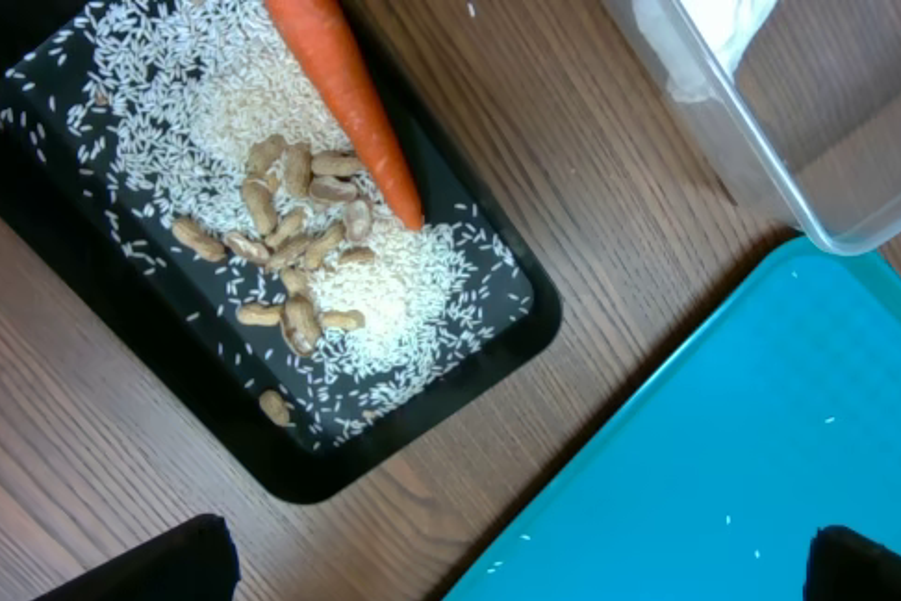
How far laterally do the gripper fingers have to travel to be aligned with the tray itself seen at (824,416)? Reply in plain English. 19 cm right to line up with the tray itself seen at (824,416).
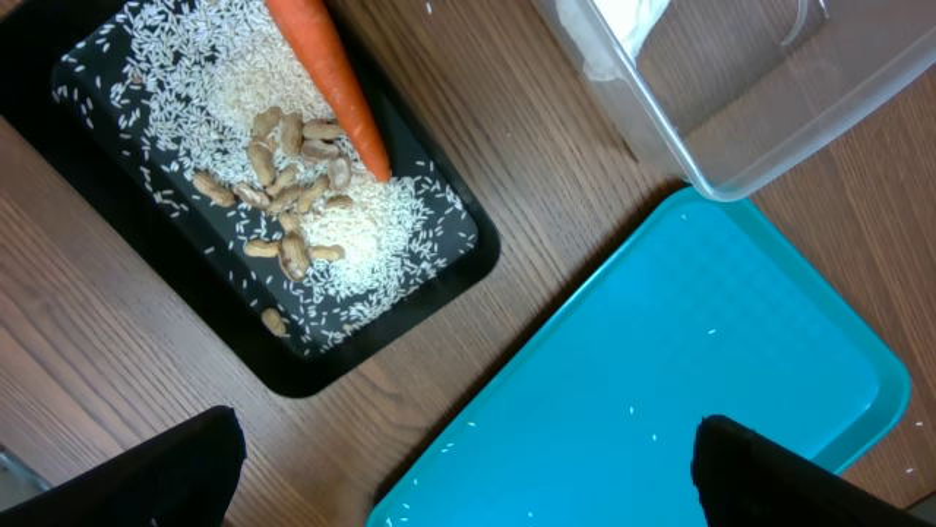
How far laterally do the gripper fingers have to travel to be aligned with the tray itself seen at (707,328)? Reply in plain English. 19 cm right to line up with the tray itself seen at (707,328).
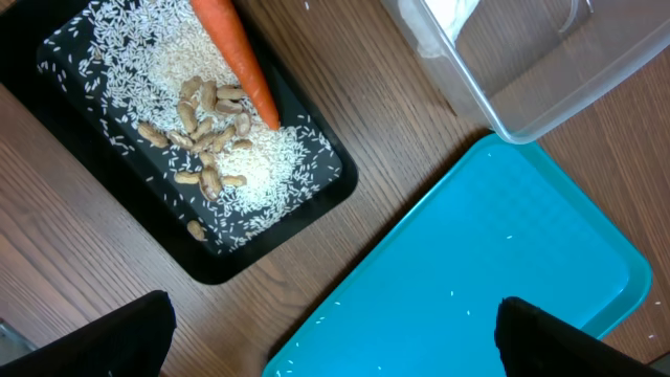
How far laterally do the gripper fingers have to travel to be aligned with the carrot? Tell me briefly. 8 cm left to line up with the carrot.
